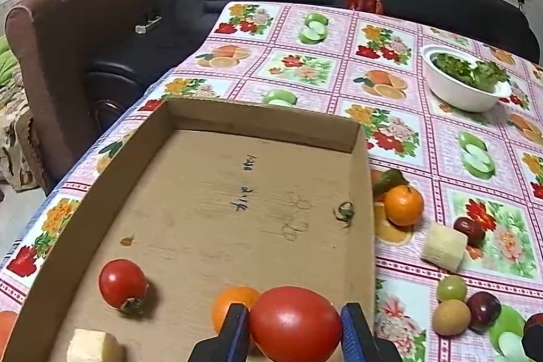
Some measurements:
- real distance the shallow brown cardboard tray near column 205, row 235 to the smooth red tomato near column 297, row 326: 15cm.
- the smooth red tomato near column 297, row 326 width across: 3cm.
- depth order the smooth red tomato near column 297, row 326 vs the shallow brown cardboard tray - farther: The shallow brown cardboard tray.
